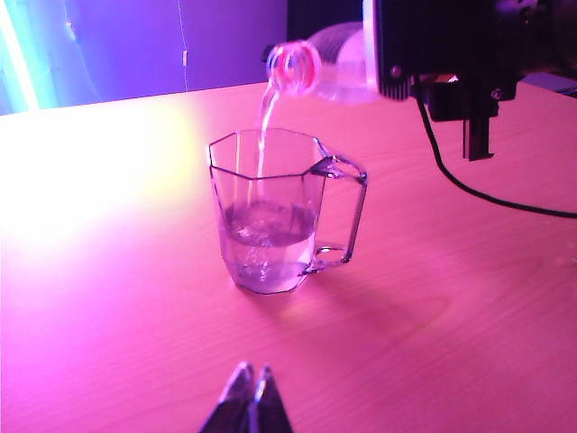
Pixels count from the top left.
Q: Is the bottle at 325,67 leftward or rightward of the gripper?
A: For the bottle at 325,67, it's right.
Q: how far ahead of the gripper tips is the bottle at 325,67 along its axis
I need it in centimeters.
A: About 24 centimeters.
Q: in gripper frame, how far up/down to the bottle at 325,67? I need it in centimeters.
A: It's 3 centimeters up.
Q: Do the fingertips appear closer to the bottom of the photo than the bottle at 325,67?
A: Yes.
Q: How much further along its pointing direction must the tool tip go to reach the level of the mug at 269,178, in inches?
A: Something like 6 inches.
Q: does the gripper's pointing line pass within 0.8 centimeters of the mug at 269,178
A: no
